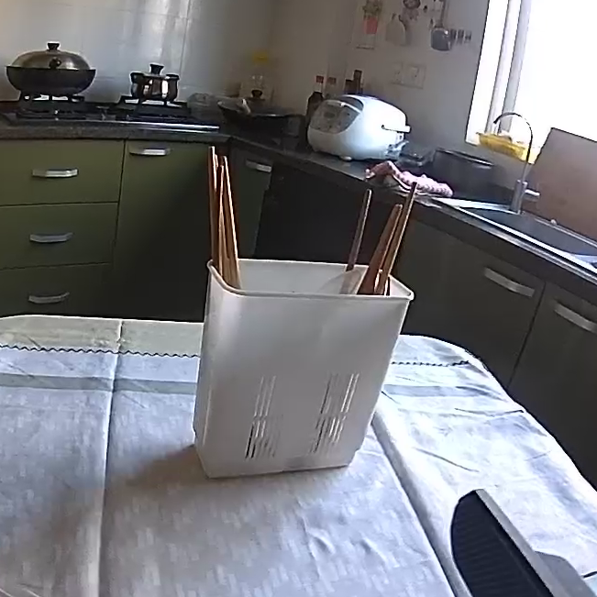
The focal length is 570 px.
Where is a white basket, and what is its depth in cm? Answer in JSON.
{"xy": [296, 355], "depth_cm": 38.3}
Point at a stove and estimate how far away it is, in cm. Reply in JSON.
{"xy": [21, 115], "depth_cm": 172.5}
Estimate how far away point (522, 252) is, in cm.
100.5
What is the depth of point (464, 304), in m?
1.155
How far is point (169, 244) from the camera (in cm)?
202.2
